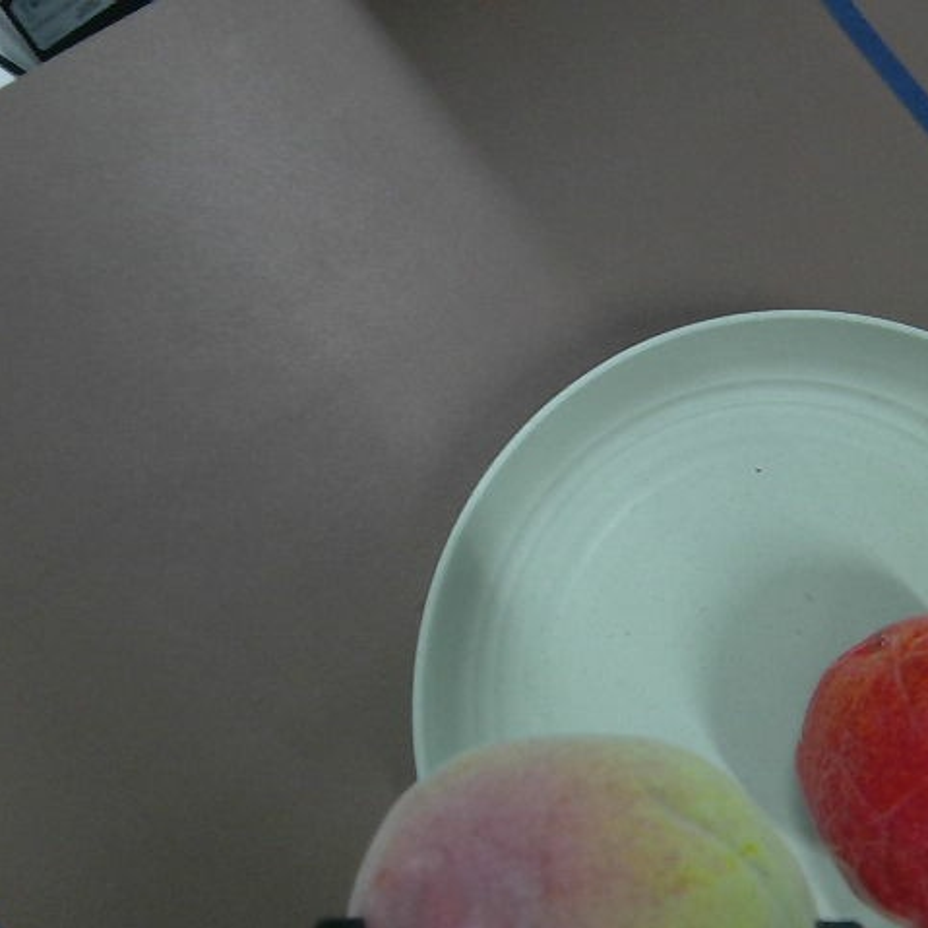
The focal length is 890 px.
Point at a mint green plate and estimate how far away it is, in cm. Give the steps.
Location: (762, 489)
Opposite edges: (740, 777), (897, 323)
Apparent span = √((897 - 740)² + (777 - 323)²) = 480 px
True span ≈ 15.3 cm
Distance from the camera = focal length × true span / apparent span = 890 × 15.3 / 480 = 28.4 cm
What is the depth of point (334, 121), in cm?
33.1
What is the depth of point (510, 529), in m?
0.28
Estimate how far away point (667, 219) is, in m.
0.32
